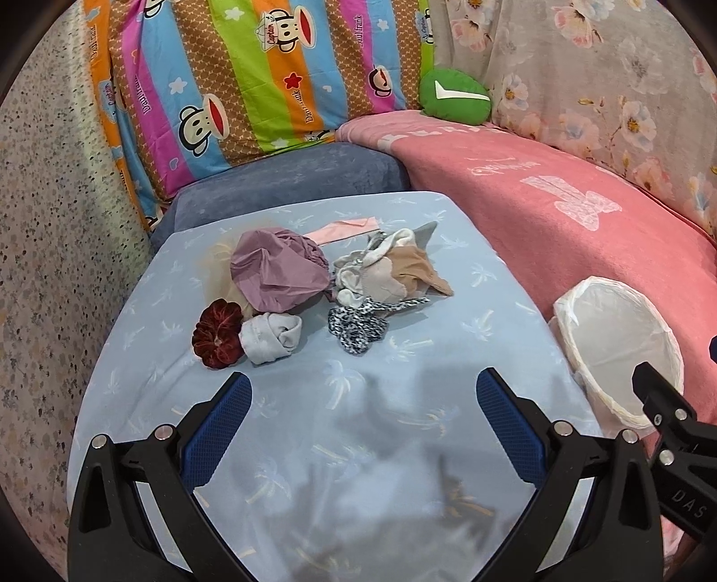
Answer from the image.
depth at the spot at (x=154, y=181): 69.5 centimeters
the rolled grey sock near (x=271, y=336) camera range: 26.5 centimeters
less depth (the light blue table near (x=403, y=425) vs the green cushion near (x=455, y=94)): the light blue table
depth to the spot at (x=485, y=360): 26.6 centimeters
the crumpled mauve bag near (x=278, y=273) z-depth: 26.6 centimeters
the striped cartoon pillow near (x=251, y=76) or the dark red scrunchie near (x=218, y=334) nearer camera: the dark red scrunchie
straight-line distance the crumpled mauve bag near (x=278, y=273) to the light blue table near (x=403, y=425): 18.8 centimeters
